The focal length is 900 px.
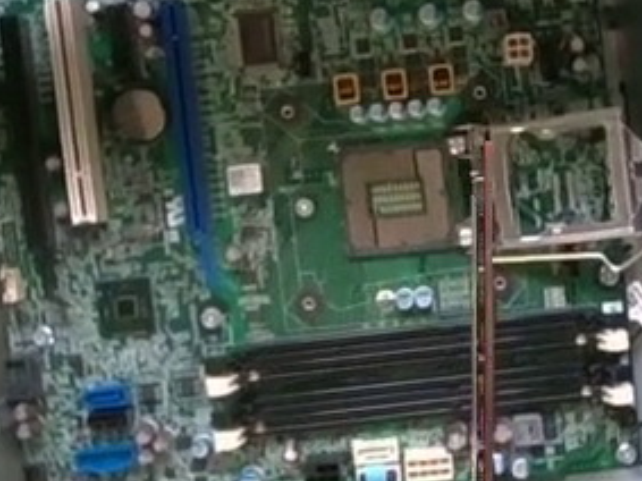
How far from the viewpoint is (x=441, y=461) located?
344mm

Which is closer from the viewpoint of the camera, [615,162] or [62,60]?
[615,162]

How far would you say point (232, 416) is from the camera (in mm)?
344

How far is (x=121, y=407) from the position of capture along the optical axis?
358 millimetres

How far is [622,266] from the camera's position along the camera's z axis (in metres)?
0.324

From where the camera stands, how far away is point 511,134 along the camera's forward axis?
0.342m

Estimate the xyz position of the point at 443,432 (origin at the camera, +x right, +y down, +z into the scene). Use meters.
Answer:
(0.048, 0.075, 0.347)

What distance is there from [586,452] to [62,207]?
8.86 inches

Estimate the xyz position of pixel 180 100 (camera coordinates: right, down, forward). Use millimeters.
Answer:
(-52, -53, 348)

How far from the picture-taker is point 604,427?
0.347 m

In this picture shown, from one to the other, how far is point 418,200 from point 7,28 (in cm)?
16.8

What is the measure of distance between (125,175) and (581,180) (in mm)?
178

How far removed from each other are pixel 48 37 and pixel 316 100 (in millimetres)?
102

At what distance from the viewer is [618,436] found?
1.140 feet

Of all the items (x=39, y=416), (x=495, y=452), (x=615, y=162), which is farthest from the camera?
(x=39, y=416)

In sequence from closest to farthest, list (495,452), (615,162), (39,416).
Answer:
(615,162)
(495,452)
(39,416)

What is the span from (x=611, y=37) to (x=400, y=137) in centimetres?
9.1

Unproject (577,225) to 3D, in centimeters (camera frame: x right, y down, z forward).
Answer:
(9.8, -0.6, 33.3)

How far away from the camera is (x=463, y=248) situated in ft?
1.142

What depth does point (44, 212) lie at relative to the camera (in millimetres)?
358

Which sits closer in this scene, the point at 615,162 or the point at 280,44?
the point at 615,162

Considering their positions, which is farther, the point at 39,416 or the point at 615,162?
the point at 39,416

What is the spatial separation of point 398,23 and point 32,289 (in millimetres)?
176
